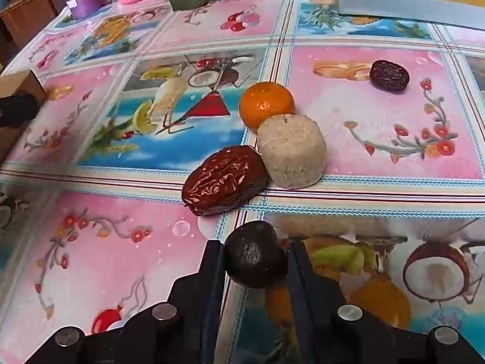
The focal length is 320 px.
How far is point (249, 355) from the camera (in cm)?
11.8
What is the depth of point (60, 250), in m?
0.167
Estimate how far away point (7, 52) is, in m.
1.609
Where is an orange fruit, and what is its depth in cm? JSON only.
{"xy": [266, 98], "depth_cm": 18.2}
